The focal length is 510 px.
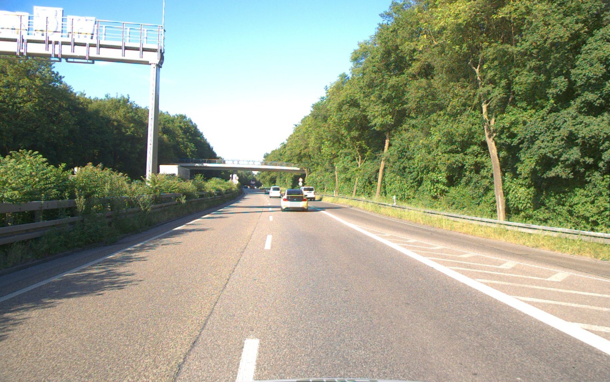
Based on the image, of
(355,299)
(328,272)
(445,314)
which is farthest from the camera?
(328,272)

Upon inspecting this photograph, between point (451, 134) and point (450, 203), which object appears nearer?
point (451, 134)

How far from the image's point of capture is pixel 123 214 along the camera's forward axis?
16.4m

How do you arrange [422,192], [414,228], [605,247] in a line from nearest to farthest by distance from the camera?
[605,247] → [414,228] → [422,192]

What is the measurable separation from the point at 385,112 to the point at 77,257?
32.0 metres

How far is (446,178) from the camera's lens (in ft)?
100

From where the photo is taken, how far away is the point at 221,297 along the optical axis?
723 cm

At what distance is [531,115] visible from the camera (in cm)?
2003

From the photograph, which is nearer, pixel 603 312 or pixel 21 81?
pixel 603 312

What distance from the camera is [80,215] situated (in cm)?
1280

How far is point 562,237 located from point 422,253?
670 centimetres

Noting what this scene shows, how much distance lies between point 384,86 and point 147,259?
31.2 metres

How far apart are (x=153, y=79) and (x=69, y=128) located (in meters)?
45.4

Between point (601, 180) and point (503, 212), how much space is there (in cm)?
597

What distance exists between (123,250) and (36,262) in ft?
7.98

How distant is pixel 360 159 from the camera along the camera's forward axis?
60.9 metres

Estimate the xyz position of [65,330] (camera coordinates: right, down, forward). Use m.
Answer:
(-2.64, 1.47, 5.54)

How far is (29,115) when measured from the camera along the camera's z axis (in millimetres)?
58554

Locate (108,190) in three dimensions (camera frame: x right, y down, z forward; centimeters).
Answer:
(-653, 9, 1659)

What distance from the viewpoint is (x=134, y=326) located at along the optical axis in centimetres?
570

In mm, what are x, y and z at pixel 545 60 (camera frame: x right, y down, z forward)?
(8645, -4443, 18784)

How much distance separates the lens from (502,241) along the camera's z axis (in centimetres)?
1898

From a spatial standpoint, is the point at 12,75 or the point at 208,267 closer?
the point at 208,267
